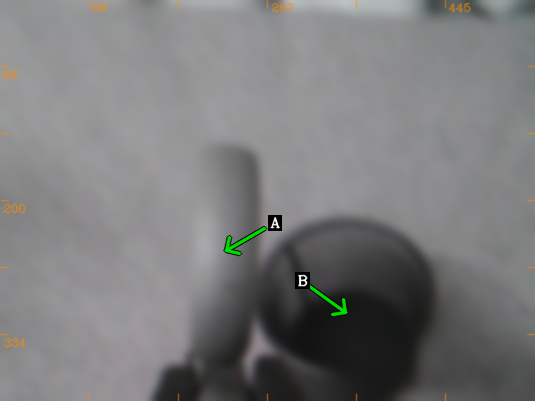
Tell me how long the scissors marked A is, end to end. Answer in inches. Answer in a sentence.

I'd guess 1.4 inches.

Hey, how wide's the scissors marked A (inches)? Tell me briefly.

Somewhere near 0.4 inches.

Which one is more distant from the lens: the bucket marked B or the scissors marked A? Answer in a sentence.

The bucket, it's more distant.

